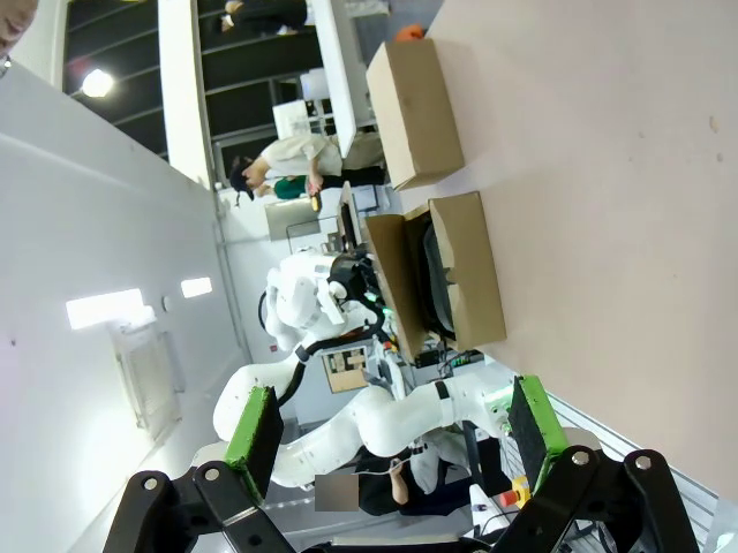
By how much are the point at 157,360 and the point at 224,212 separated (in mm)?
3153

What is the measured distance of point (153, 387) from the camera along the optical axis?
268.5cm

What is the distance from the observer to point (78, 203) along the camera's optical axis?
211.6cm

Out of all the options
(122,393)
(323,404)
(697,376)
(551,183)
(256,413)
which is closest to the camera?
(256,413)

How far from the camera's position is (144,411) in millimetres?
2439

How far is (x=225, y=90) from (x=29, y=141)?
4.373 m

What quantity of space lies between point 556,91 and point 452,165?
29.9 centimetres

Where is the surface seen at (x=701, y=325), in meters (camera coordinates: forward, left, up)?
(0.247, -0.252, -0.031)

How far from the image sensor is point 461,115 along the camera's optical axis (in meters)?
0.617

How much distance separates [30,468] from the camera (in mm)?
1203

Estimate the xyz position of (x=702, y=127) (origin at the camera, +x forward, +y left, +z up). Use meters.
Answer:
(0.206, -0.227, 0.107)

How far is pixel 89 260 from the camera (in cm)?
215.2

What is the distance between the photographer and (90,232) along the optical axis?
7.308 ft

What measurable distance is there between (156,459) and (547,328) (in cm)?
273.3

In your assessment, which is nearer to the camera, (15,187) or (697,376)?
(697,376)

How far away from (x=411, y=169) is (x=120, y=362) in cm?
239.3

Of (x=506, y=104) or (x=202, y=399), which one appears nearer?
(x=506, y=104)

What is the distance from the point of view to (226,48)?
17.270 ft

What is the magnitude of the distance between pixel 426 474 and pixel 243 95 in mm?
5424

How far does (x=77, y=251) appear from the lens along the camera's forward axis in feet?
6.669

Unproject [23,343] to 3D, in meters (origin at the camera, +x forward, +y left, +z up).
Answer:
(1.400, 1.543, -0.266)

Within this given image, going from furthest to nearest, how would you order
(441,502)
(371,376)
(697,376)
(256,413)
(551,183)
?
1. (371,376)
2. (441,502)
3. (551,183)
4. (697,376)
5. (256,413)

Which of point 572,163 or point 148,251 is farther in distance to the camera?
point 148,251
